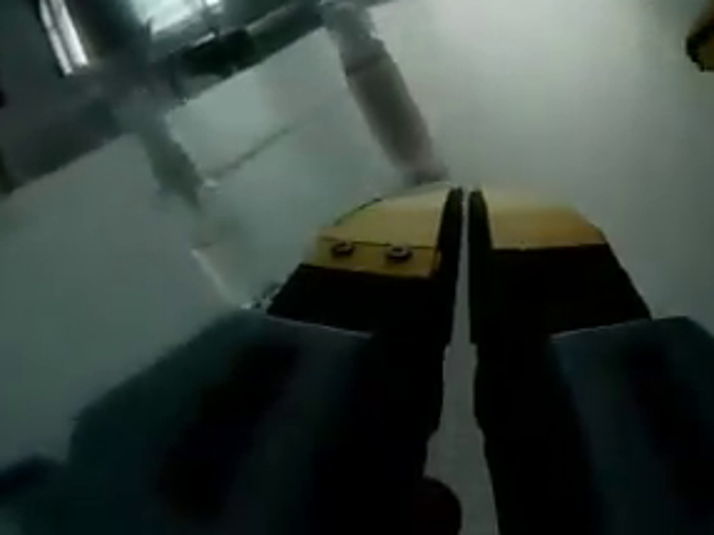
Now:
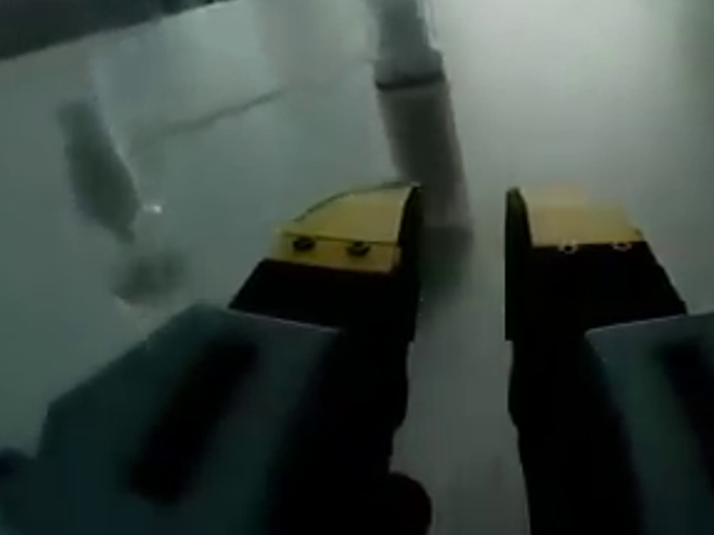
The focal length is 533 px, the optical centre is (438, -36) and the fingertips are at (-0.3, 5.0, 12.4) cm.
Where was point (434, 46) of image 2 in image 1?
[374, 36]
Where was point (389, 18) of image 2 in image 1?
[339, 25]
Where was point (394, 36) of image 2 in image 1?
[348, 45]
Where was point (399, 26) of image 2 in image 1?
[345, 27]
